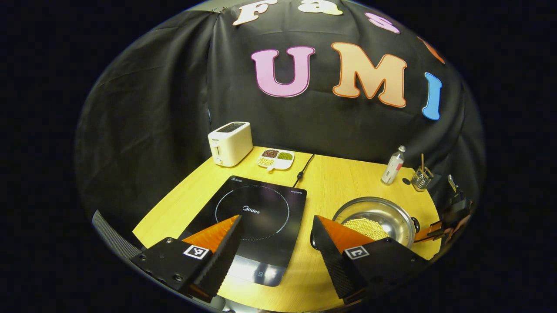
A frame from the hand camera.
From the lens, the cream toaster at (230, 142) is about 50.5cm away.
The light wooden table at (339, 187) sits 47.0cm from the camera.
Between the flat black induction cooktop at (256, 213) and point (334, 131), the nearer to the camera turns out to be the flat black induction cooktop at (256, 213).
